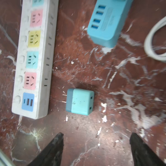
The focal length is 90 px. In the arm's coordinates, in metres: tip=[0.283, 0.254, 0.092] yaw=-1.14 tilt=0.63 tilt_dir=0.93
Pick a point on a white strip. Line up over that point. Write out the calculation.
White strip: at (34, 62)
Spot straight below the gripper: (109, 115)
Gap right in the image ≈ -0.152 m
Gap up in the image ≈ 0.101 m
Image right, in the arm's axes = (cos(yaw), sin(yaw)) = (cos(-1.14), sin(-1.14)) = (0.418, -0.909)
Image up, in the arm's axes = (-sin(yaw), cos(yaw)) = (0.909, 0.418)
Move = gap right × image right + gap up × image up = -0.152 × (0.418, -0.909) + 0.101 × (0.909, 0.418) = (0.028, 0.180) m
Goal = tip + move = (0.283, 0.254) + (0.028, 0.180) = (0.311, 0.434) m
Length of the move = √(0.028² + 0.180²) = 0.182 m
Lined up before moving (within 0.02 m)? 0.182 ≥ 0.02, so no
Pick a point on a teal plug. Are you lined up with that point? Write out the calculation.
Teal plug: at (80, 102)
Spot straight below the gripper: (109, 115)
Gap right in the image ≈ -0.047 m
Gap up in the image ≈ 0.025 m
Image right, in the arm's axes = (cos(yaw), sin(yaw)) = (cos(-1.14), sin(-1.14)) = (0.418, -0.909)
Image up, in the arm's axes = (-sin(yaw), cos(yaw)) = (0.909, 0.418)
Move = gap right × image right + gap up × image up = -0.047 × (0.418, -0.909) + 0.025 × (0.909, 0.418) = (0.003, 0.053) m
Goal = tip + move = (0.283, 0.254) + (0.003, 0.053) = (0.286, 0.307) m
Length of the move = √(0.003² + 0.053²) = 0.053 m
Lined up (within 0.02 m)? 0.053 ≥ 0.02, so no
